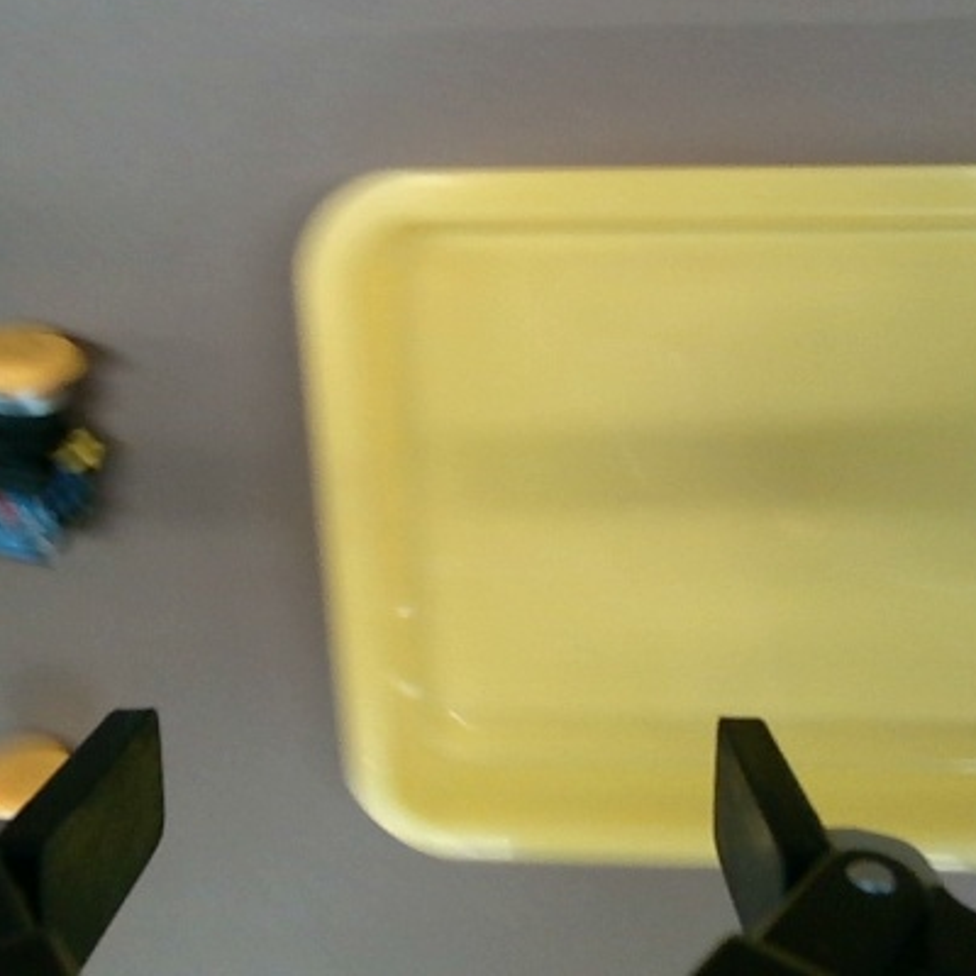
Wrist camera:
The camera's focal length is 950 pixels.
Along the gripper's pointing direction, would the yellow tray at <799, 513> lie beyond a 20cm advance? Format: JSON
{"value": false}
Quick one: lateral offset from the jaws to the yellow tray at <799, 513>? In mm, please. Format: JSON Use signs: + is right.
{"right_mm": 115}
